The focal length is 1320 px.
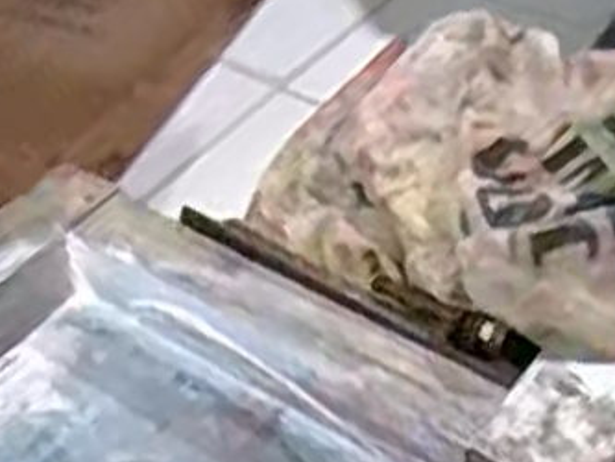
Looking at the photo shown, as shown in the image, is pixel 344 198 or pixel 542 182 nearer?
pixel 542 182

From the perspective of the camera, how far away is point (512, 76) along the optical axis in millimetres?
652

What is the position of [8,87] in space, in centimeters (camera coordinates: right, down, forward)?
(-44.3, -21.2, 194.9)

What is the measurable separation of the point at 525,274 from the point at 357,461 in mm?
107

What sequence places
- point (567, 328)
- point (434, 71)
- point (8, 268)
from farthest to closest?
point (434, 71) > point (8, 268) > point (567, 328)

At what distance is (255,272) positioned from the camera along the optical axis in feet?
1.975

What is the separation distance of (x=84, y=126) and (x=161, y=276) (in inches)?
55.26

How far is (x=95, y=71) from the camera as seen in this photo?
80.41 inches

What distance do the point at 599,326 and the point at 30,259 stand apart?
260 mm

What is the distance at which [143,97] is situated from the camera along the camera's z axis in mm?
2060

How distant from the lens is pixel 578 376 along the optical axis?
537 mm

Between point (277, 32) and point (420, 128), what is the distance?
1.508 metres

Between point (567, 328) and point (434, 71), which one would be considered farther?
point (434, 71)

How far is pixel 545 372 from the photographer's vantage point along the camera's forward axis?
538mm

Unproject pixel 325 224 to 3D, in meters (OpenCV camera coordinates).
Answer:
(0.009, -0.003, 0.667)

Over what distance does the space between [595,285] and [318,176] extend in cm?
19.6

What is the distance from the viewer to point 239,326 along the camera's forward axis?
23.04 inches

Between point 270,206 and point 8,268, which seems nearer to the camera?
point 8,268

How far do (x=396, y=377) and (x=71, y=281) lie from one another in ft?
0.575

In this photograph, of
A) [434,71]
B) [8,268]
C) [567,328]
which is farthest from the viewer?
[434,71]

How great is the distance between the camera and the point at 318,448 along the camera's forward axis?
1.864 feet

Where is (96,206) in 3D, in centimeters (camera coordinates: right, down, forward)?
(-10.2, -1.2, 63.9)

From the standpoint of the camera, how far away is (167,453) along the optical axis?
1.877ft
